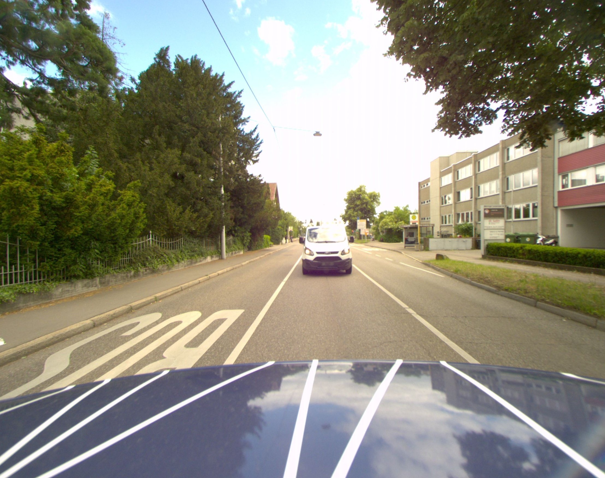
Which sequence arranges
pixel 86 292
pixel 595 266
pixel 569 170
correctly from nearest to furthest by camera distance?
pixel 86 292
pixel 595 266
pixel 569 170

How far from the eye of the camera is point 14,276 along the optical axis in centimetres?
563

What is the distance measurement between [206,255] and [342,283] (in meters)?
8.63

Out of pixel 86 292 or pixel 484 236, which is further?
pixel 484 236

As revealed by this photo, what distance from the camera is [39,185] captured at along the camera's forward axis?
576 cm

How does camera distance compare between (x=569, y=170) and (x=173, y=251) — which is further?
(x=569, y=170)

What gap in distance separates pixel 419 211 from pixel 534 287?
46285 mm

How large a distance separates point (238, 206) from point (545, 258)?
1903cm

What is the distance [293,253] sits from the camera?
74.2ft

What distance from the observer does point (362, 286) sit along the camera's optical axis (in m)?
8.15

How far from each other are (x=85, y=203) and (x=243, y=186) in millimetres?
12095

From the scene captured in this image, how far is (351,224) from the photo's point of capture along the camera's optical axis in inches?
2577

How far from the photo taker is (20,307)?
5468 millimetres

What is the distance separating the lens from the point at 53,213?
19.2ft

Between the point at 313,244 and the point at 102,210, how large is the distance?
22.5 ft

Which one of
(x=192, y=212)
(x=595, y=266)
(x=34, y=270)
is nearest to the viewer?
(x=34, y=270)

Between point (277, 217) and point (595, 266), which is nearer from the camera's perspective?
point (595, 266)

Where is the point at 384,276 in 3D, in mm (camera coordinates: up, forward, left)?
(-1569, 10257, -3472)

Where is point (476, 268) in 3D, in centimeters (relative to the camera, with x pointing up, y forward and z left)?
(-138, 1137, -831)

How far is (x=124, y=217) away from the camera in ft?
23.5

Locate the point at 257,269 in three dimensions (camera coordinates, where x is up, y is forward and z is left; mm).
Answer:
(-1582, 13170, 2325)

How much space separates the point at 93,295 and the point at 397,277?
9994 millimetres

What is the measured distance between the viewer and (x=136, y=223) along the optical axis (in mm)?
8331
